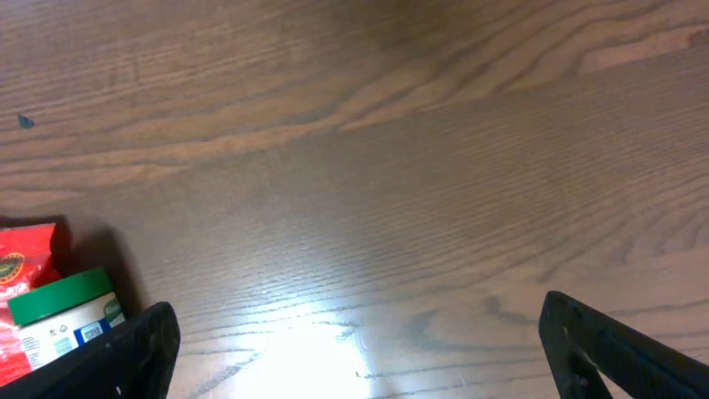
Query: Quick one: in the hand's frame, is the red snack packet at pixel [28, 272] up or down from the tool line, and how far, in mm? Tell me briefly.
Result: Move the gripper 114mm down.
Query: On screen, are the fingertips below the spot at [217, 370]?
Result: No.
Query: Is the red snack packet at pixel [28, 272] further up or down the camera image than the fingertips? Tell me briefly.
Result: The red snack packet at pixel [28, 272] is further up in the camera image.
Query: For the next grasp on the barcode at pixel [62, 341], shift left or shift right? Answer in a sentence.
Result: To line up with the barcode at pixel [62, 341], the gripper must shift left.
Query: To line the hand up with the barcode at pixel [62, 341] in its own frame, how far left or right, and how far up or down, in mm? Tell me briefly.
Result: You'd move 223mm left and 143mm down.
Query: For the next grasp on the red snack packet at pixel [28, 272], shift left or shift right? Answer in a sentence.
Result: To line up with the red snack packet at pixel [28, 272], the gripper must shift left.
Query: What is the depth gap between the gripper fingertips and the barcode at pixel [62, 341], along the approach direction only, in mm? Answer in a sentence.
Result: Measured along the approach axis, the fingertips are short of the barcode at pixel [62, 341] by 130mm.
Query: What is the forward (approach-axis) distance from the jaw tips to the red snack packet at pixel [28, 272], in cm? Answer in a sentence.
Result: Only counting the approach direction, the red snack packet at pixel [28, 272] is forward of the fingertip plane by 17.9cm.
